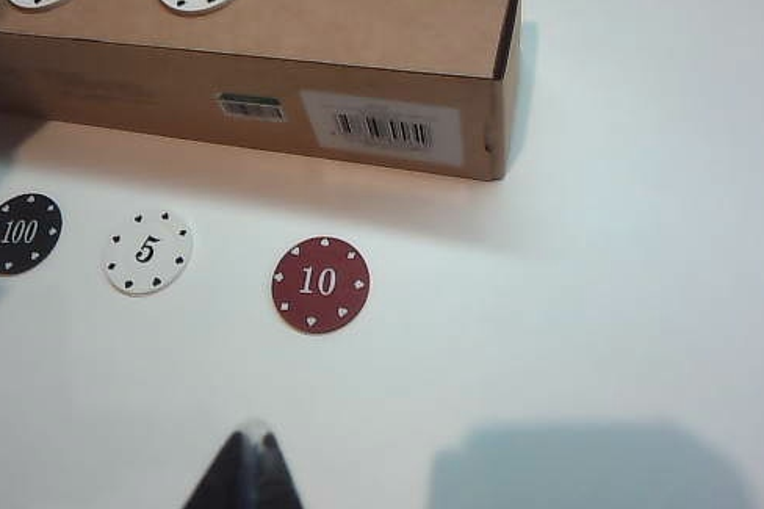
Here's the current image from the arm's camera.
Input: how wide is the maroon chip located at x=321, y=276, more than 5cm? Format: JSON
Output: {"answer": false}
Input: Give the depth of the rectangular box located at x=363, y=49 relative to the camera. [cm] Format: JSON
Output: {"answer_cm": 24.4}
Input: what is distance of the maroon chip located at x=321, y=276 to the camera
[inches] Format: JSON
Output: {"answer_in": 10.9}
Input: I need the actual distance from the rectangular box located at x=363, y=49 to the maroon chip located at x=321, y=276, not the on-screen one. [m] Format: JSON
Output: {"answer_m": 0.091}
